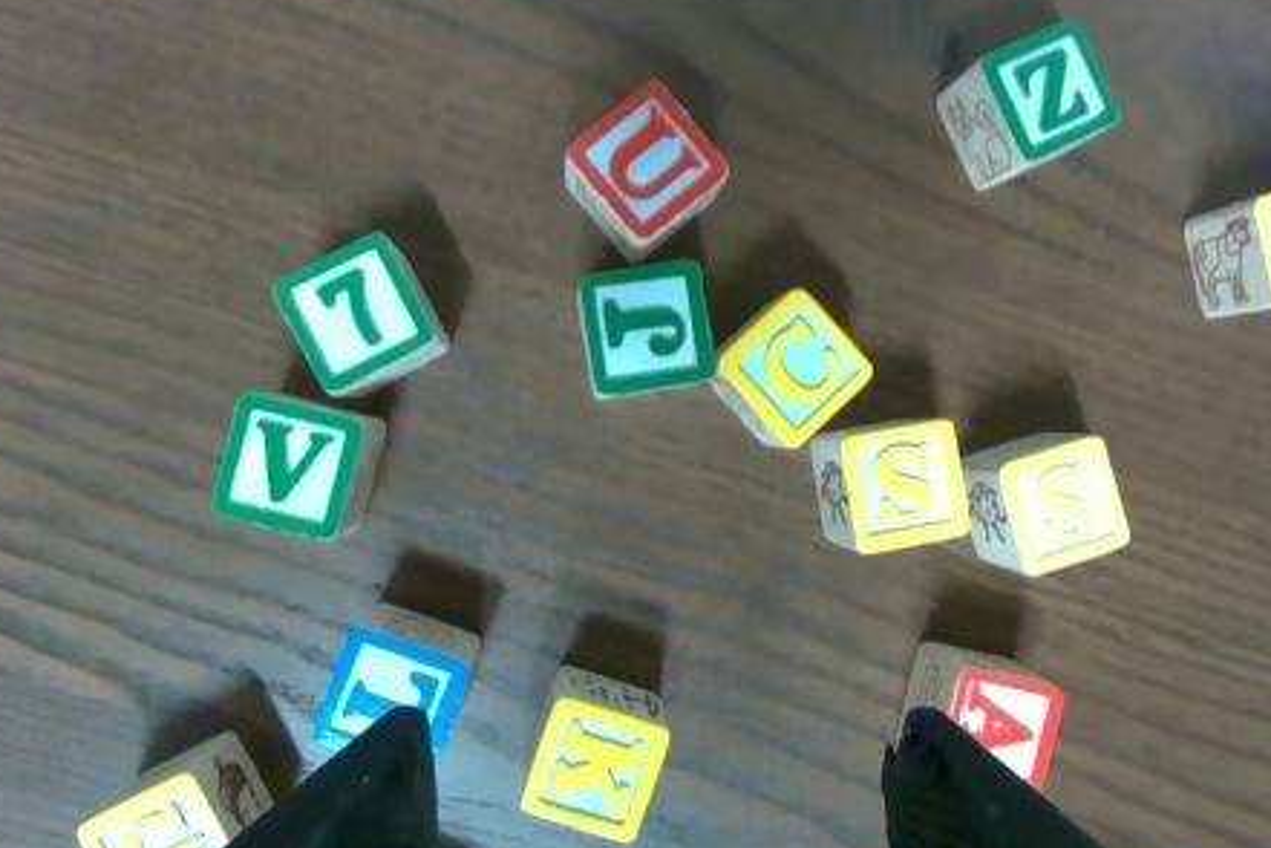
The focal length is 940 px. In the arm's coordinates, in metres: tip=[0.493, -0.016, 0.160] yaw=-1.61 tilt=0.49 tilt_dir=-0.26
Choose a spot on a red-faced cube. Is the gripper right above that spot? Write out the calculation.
Red-faced cube: at (644, 168)
Going straight down, the gripper lands at: (580, 565)
Offset right in the image ≈ 0.014 m
Offset up in the image ≈ 0.101 m
Image right, in the arm's axes = (cos(yaw), sin(yaw)) = (cos(-1.61), sin(-1.61)) = (-0.039, -0.999)
Image up, in the arm's axes = (-sin(yaw), cos(yaw)) = (0.999, -0.039)
Move = offset right * image right + offset up * image up = 0.014 * (-0.039, -0.999) + 0.101 * (0.999, -0.039) = (0.100, -0.018) m
Target = tip + move = (0.493, -0.016) + (0.100, -0.018) = (0.593, -0.034) m
Length of the move = sqrt(0.100^2 + (-0.018)^2) = 0.102 m
Lined up (within 0.02 m)? 0.102 >= 0.02, so no
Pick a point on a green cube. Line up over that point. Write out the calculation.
Green cube: at (644, 318)
Going straight down, the gripper lands at: (580, 565)
Offset right in the image ≈ 0.015 m
Offset up in the image ≈ 0.064 m
Image right, in the arm's axes = (cos(yaw), sin(yaw)) = (cos(-1.61), sin(-1.61)) = (-0.039, -0.999)
Image up, in the arm's axes = (-sin(yaw), cos(yaw)) = (0.999, -0.039)
Move = offset right * image right + offset up * image up = 0.015 * (-0.039, -0.999) + 0.064 * (0.999, -0.039) = (0.063, -0.017) m
Target = tip + move = (0.493, -0.016) + (0.063, -0.017) = (0.556, -0.033) m
Length of the move = sqrt(0.063^2 + (-0.017)^2) = 0.065 m
Lined up before the move (within 0.02 m)? 0.065 >= 0.02, so no
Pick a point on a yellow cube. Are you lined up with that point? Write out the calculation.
Yellow cube: at (889, 468)
Going straight down, the gripper lands at: (580, 565)
Offset right in the image ≈ 0.077 m
Offset up in the image ≈ 0.027 m
Image right, in the arm's axes = (cos(yaw), sin(yaw)) = (cos(-1.61), sin(-1.61)) = (-0.039, -0.999)
Image up, in the arm's axes = (-sin(yaw), cos(yaw)) = (0.999, -0.039)
Move = offset right * image right + offset up * image up = 0.077 * (-0.039, -0.999) + 0.027 * (0.999, -0.039) = (0.024, -0.078) m
Target = tip + move = (0.493, -0.016) + (0.024, -0.078) = (0.517, -0.094) m
Length of the move = sqrt(0.024^2 + (-0.078)^2) = 0.082 m
Lined up (within 0.02 m)? 0.082 >= 0.02, so no
